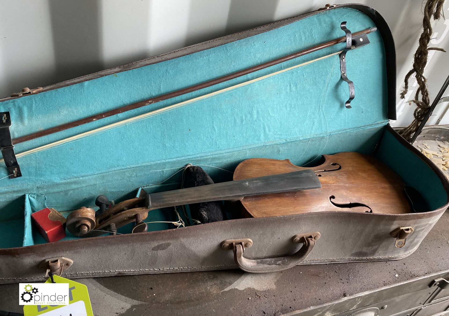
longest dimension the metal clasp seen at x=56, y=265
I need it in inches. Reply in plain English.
Along its longest axis, the metal clasp seen at x=56, y=265 measures 1.9 inches.

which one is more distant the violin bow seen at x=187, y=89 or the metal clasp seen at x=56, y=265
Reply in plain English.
Of the violin bow seen at x=187, y=89 and the metal clasp seen at x=56, y=265, the camera is farther from the violin bow.

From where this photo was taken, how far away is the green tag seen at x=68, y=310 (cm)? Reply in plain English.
From the viewpoint of this photo, the green tag seen at x=68, y=310 is 66.4 centimeters away.

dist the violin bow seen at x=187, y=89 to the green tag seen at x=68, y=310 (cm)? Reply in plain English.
Taking depth into account, the violin bow seen at x=187, y=89 and the green tag seen at x=68, y=310 are 41.5 centimeters apart.

